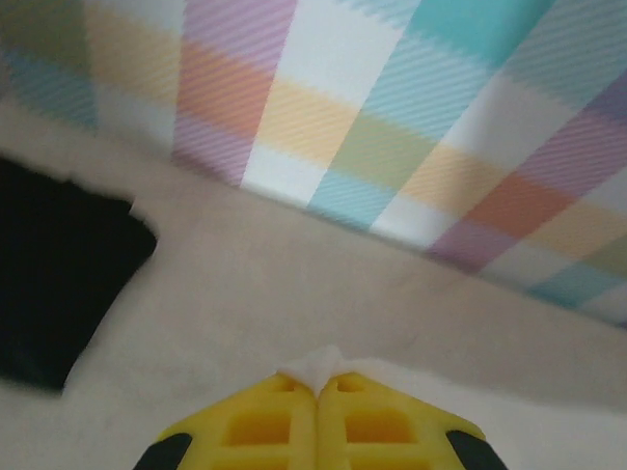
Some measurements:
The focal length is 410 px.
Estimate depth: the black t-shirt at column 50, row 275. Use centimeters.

33.9

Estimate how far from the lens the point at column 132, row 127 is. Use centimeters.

45.9

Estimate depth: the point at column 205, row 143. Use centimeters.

46.2

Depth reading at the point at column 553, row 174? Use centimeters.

41.7

